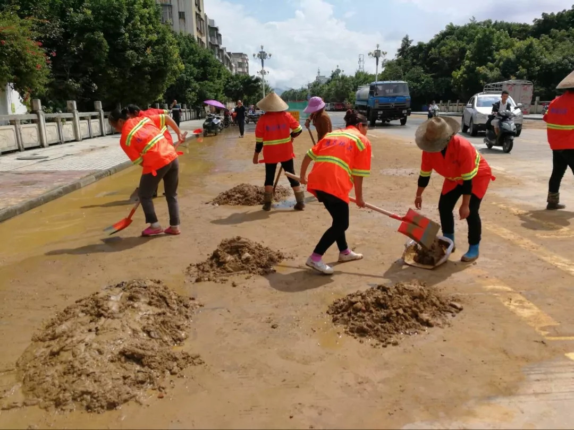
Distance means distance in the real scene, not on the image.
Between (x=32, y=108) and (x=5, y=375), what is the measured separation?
1524 cm

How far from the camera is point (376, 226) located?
5980 millimetres

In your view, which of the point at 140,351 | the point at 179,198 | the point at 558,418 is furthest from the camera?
the point at 179,198

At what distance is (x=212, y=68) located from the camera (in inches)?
1710

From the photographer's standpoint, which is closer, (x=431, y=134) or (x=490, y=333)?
(x=490, y=333)

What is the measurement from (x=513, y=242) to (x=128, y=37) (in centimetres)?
2045

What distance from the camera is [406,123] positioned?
2920 cm

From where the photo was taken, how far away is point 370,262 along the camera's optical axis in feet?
15.4

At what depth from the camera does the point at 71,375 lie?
2684 mm

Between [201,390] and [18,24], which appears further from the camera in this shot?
[18,24]

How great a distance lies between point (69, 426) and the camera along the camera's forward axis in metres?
2.41

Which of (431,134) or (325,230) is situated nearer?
(431,134)

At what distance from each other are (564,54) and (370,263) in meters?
40.4

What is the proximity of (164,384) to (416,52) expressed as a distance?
65919 millimetres

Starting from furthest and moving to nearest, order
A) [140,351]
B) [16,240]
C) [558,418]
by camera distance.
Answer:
[16,240] → [140,351] → [558,418]

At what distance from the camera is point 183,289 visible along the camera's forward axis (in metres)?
4.17

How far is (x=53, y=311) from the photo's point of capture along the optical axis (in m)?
3.74

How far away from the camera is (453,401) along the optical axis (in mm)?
2545

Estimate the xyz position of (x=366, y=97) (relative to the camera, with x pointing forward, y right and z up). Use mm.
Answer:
(27672, 4720, 6946)

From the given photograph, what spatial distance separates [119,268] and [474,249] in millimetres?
3532

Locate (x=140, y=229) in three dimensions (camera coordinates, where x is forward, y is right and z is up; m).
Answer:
(6.07, -1.90, -0.19)

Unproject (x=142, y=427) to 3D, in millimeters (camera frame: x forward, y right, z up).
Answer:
(2379, -735, -1080)

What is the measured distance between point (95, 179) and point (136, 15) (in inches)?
563
